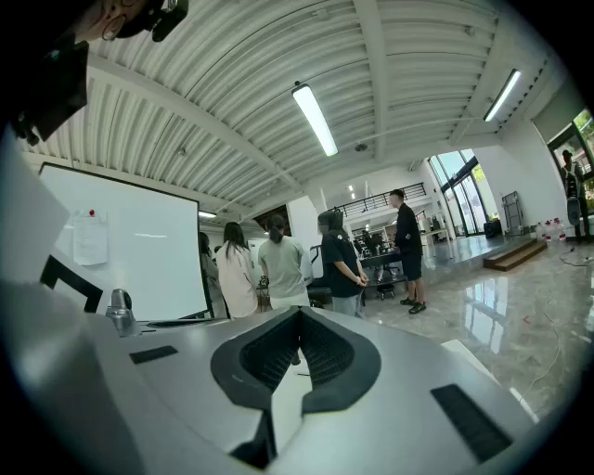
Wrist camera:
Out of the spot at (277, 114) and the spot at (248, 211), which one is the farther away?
the spot at (248, 211)
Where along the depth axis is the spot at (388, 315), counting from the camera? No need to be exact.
1.7 meters
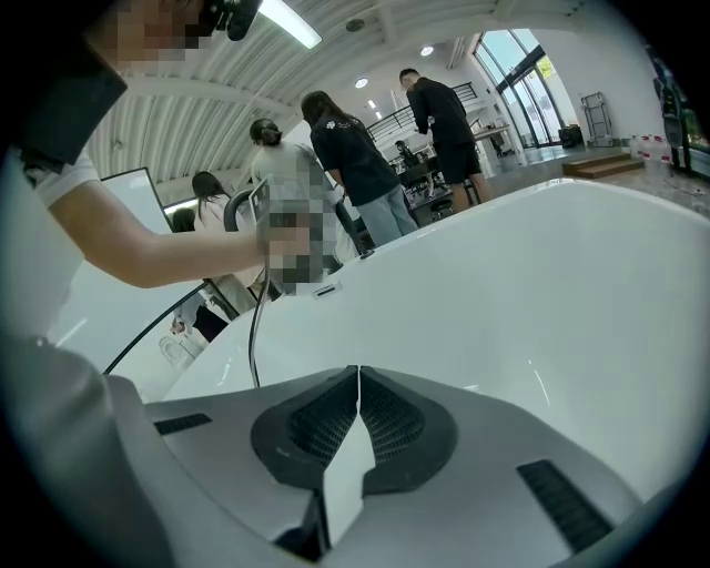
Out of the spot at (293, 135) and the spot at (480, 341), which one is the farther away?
the spot at (293, 135)
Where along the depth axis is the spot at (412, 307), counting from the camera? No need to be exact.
0.4 meters
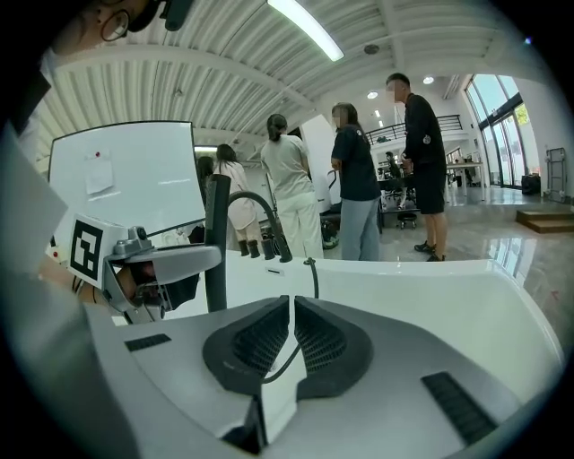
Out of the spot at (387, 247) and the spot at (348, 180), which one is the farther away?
the spot at (387, 247)
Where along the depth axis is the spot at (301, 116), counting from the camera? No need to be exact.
2.4 meters
